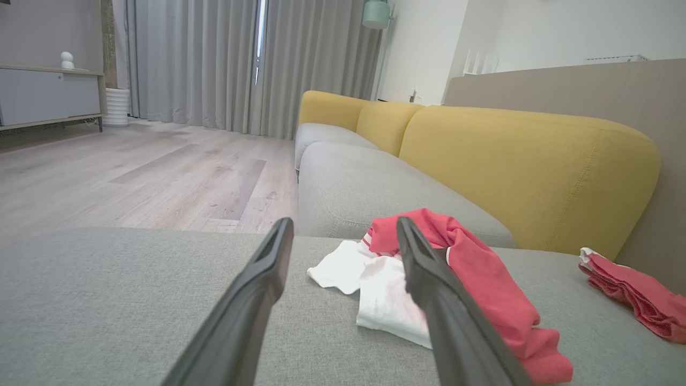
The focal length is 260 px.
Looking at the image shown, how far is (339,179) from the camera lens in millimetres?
824

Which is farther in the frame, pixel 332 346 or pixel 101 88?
pixel 101 88

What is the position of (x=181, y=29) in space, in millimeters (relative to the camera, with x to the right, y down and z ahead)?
(-1870, -2027, 2936)

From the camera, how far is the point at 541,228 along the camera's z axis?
0.700 meters

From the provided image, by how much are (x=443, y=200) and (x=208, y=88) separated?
3426 mm

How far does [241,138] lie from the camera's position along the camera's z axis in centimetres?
303.4

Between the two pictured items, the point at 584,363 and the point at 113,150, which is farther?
the point at 113,150

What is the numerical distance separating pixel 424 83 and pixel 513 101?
1.000m

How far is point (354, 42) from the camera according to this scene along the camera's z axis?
10.782 ft

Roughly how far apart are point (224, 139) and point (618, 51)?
10.091 feet

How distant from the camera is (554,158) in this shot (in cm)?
68.1

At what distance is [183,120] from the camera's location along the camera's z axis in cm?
328.0

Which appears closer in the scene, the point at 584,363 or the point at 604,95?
the point at 584,363

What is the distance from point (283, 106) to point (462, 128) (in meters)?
2.822

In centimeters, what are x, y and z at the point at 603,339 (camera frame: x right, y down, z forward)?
(29.8, 15.5, 28.2)

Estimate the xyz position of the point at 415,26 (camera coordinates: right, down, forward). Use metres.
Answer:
(0.669, -1.657, 2.384)

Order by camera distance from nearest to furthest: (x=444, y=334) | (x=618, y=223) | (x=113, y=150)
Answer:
(x=444, y=334), (x=618, y=223), (x=113, y=150)

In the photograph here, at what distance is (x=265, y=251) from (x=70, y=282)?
29.2cm

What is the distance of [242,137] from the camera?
3109mm

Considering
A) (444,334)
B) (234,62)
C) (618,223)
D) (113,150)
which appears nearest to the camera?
(444,334)

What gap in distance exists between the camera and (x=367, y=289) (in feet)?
0.835

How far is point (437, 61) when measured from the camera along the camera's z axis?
6.266 feet

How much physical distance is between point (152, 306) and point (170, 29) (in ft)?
12.714
